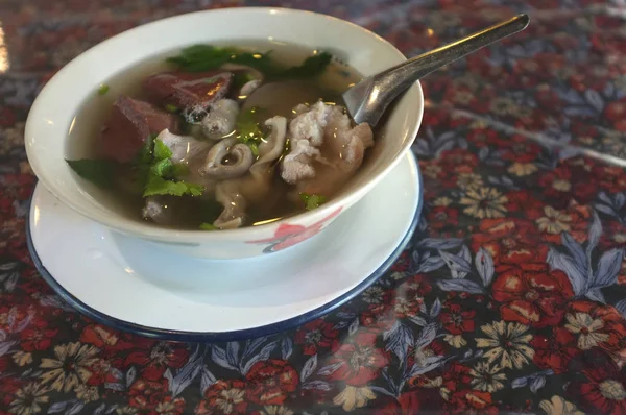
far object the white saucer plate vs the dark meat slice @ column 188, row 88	The dark meat slice
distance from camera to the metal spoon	310 millimeters
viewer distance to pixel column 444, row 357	282 millimeters
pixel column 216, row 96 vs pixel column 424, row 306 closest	Pixel column 424, row 306
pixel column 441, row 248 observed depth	321 millimeters
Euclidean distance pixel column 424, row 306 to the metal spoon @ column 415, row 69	97 millimeters
